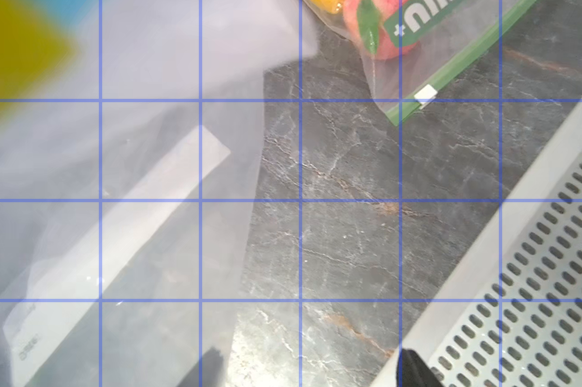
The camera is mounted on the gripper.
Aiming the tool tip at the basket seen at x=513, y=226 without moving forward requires 101 millimeters to the right and 10 millimeters up.
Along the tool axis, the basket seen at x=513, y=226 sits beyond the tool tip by 66 millimeters.
